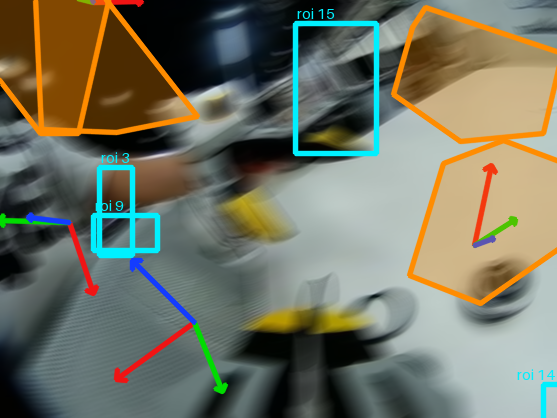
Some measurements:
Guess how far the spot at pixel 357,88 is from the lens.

Approx. 2.24 m

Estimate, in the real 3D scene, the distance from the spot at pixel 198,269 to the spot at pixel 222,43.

Approx. 3.87 m

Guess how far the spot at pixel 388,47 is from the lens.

Approx. 2.61 m

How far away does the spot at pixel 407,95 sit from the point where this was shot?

Approx. 1.58 m

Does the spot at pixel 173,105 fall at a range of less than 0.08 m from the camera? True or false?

False

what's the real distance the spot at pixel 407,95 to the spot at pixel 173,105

Approx. 2.16 m

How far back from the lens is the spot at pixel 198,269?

Approx. 0.26 m

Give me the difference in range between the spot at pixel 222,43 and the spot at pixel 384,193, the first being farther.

Approx. 2.47 m

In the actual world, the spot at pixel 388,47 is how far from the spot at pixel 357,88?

Approx. 1.68 m

